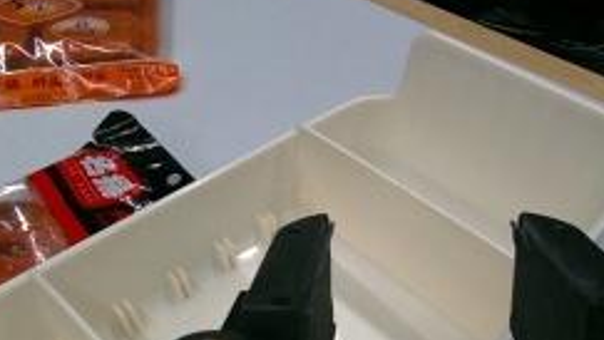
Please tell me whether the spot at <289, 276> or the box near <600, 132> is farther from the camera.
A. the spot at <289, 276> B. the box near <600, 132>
B
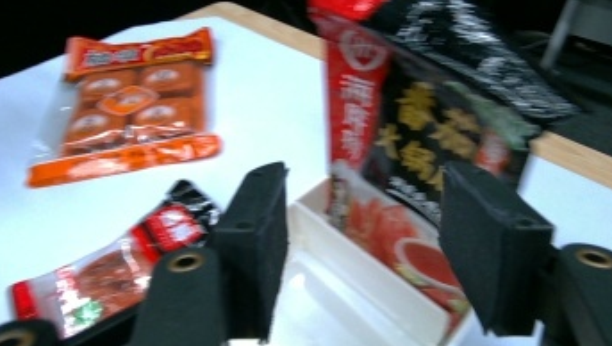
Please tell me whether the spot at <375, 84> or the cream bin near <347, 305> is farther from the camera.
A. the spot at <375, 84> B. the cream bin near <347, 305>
B
